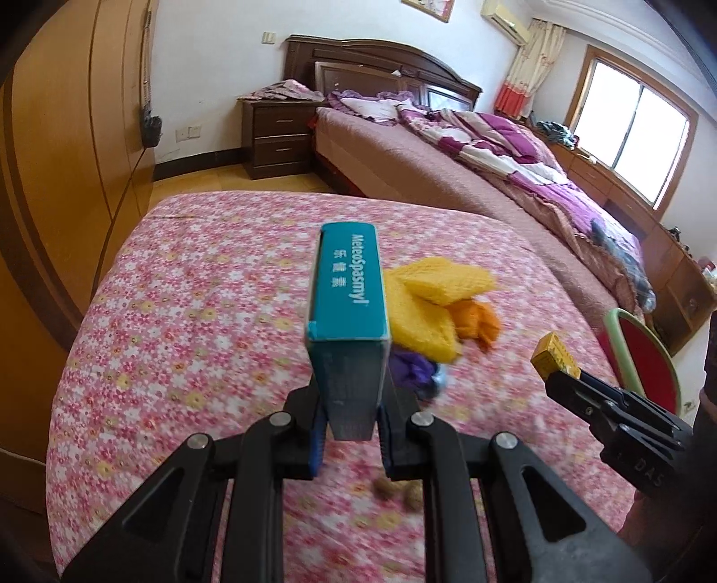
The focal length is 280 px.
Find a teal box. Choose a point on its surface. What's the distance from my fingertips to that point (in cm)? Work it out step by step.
Where the fingertips would meet: pixel (355, 368), depth ≈ 13.1 cm
Teal box: pixel (347, 324), depth ≈ 5.9 cm
Forward = object depth - fingertip depth = 5.9 - 13.1 = -7.2 cm
Right of the fingertips ≈ -0.1 cm
Down from the fingertips ≈ -2.9 cm
Distance = √(forward² + right² + down²) = √((-7.2)² + (-0.1)² + (-2.9)²) = 7.8 cm
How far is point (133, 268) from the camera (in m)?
0.204
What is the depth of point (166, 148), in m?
1.314
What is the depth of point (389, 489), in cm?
13.1
